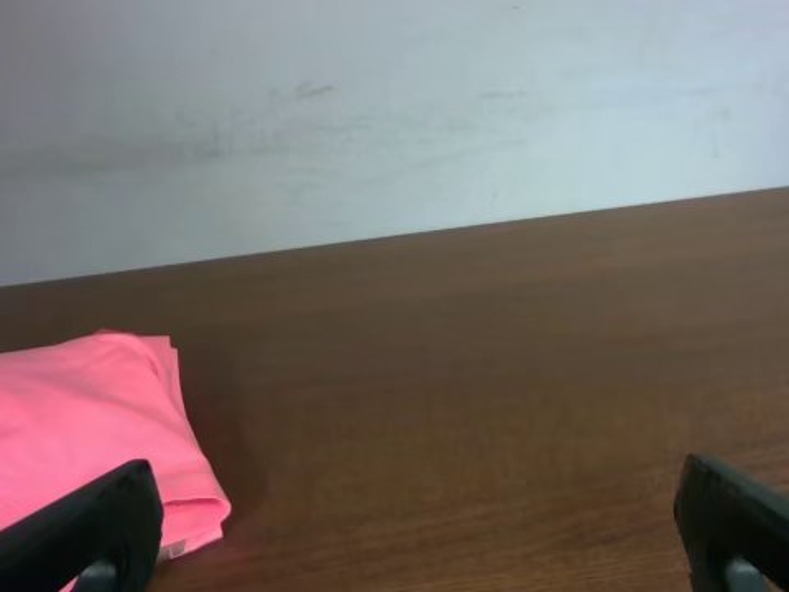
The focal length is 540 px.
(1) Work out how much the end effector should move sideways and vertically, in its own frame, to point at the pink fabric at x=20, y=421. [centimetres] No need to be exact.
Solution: Move the gripper 21 centimeters to the left and 11 centimeters down.
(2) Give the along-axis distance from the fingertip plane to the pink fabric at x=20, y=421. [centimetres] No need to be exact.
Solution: Still 15 centimeters.
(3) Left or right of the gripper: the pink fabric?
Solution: Left.
